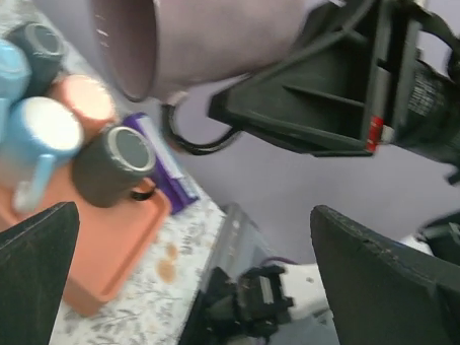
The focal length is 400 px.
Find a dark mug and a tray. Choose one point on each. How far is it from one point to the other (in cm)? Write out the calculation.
Dark mug: pixel (118, 158), depth ≈ 50.6 cm
Tray: pixel (116, 234), depth ≈ 55.8 cm
Offset in the image plane ≈ 10.7 cm
Depth offset = 55.8 - 50.6 = 5.2 cm
Distance = √(offset in the image plane² + depth offset²) = √(10.7² + 5.2²) = 11.9 cm
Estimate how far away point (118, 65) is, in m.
0.216
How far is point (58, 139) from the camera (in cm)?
44.6
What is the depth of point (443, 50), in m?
0.602
